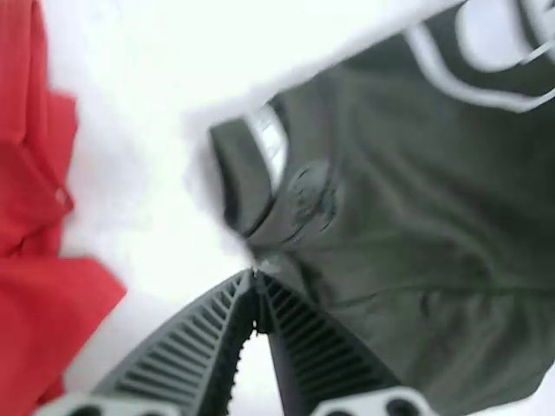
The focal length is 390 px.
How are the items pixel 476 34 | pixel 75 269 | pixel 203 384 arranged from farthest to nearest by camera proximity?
pixel 75 269
pixel 476 34
pixel 203 384

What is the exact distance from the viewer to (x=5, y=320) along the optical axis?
0.646 ft

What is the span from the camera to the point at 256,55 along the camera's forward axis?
0.611 feet

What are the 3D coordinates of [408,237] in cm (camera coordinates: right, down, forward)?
(6.8, 1.6, 20.7)

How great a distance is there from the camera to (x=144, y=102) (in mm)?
196

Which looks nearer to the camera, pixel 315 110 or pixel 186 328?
pixel 186 328

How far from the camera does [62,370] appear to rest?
0.212 metres

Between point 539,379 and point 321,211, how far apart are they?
0.161 m

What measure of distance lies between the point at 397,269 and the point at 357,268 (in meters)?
0.022

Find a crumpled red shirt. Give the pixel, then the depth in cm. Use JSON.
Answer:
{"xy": [35, 261], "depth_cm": 19.5}

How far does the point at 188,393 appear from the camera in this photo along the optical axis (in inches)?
3.21

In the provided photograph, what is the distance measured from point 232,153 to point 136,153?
52 mm

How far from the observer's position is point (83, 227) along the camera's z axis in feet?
0.713

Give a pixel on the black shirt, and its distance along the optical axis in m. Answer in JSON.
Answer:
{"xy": [390, 261], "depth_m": 0.211}

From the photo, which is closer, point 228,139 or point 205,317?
point 205,317

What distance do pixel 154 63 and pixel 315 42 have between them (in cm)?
7.8

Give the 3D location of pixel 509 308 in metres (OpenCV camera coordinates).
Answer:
(0.126, 0.055, 0.215)

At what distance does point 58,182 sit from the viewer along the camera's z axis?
0.609 feet

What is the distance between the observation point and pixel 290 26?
0.182 metres
